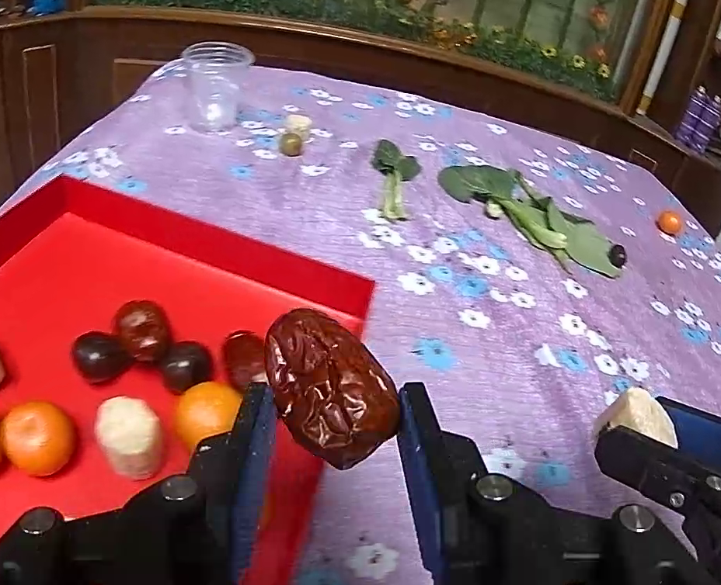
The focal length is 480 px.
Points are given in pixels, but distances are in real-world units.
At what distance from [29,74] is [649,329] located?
1567mm

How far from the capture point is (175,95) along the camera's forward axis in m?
0.521

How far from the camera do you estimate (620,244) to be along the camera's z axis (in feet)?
1.632

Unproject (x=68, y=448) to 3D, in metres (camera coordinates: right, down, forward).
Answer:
(-0.122, 0.068, 0.167)

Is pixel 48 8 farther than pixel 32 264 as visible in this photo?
Yes

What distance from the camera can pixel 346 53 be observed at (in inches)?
47.88

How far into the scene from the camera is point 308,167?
0.452m

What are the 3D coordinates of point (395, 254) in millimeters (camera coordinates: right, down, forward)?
(27, -30, 370)

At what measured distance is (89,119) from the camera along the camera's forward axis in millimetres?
1271

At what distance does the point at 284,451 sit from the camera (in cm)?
21.7

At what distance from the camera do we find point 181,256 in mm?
299

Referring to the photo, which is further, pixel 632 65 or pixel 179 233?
pixel 632 65

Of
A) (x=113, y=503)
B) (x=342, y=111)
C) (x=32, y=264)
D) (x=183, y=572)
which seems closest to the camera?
(x=183, y=572)

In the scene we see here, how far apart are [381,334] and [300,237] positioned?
109mm

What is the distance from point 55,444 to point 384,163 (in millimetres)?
400

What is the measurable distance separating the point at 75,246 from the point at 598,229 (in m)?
0.523

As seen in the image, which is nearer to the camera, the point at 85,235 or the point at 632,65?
the point at 85,235

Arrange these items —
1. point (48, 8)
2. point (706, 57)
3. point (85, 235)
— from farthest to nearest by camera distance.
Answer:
1. point (706, 57)
2. point (48, 8)
3. point (85, 235)

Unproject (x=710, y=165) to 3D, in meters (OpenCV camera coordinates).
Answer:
(1.241, -0.426, 1.307)

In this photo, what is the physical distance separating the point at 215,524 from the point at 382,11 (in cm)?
143.6

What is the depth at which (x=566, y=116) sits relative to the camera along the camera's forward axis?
135.9cm

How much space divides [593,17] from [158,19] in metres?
1.356

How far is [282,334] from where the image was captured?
127 millimetres
